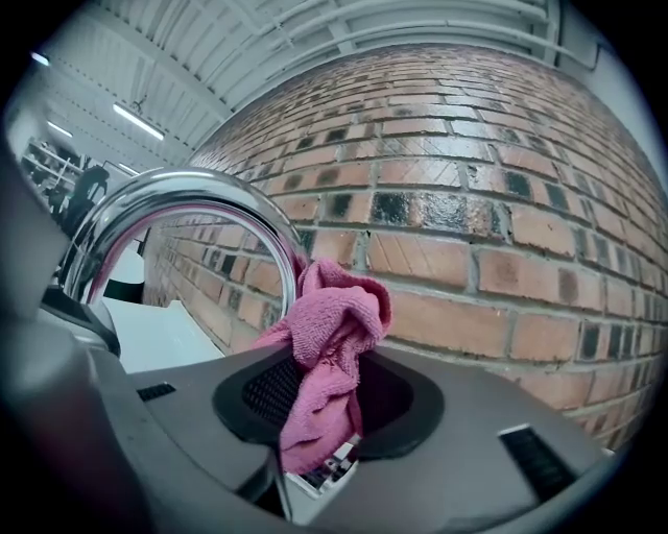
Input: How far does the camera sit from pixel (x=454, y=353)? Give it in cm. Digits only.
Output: 11.9
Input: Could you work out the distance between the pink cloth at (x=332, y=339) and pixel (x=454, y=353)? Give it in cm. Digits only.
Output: 13.4
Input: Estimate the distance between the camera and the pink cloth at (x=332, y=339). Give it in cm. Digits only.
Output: 8.2
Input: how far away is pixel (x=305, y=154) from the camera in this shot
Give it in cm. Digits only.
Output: 28.6
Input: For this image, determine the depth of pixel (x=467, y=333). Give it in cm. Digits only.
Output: 11.8
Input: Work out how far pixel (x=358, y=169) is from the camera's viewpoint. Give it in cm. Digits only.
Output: 21.9
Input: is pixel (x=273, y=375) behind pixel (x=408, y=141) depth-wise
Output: nope
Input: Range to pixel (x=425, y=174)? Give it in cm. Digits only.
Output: 17.3
